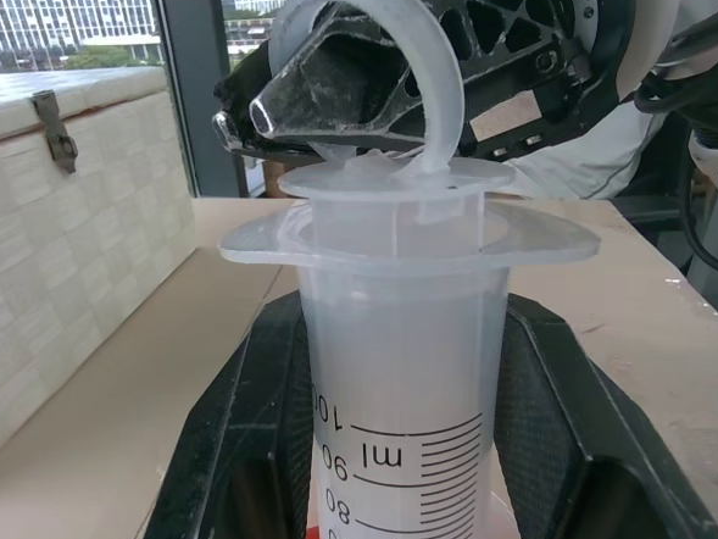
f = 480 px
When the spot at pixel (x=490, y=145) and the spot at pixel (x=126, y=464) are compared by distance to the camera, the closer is the spot at pixel (x=490, y=145).
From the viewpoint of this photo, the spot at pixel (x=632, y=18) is 0.108 metres away.
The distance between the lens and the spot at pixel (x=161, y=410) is 0.292 metres.
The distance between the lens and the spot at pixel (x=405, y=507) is 0.082 metres.
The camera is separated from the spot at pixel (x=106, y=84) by 0.341 metres.
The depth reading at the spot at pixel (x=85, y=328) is 0.330 metres.
